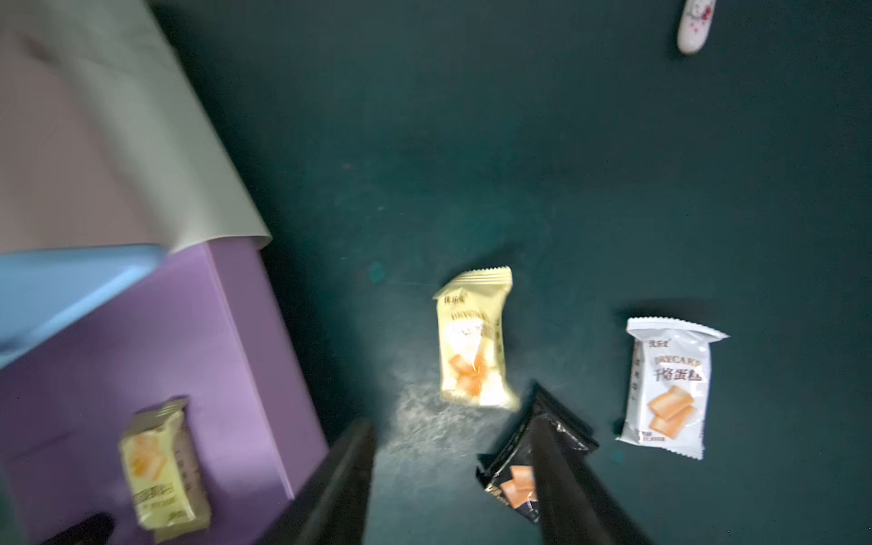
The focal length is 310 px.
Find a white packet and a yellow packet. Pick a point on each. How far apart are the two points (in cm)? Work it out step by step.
White packet: at (670, 379), depth ≈ 20.3 cm
Yellow packet: at (470, 299), depth ≈ 19.0 cm
Gap across the image ≈ 14.3 cm
Depth gap = 20.3 − 19.0 = 1.3 cm
Distance = √(gap across the image² + depth gap²) = √(14.3² + 1.3²) = 14.4 cm
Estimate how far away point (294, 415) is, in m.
0.18
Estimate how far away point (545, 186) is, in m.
0.21
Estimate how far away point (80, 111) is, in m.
0.14
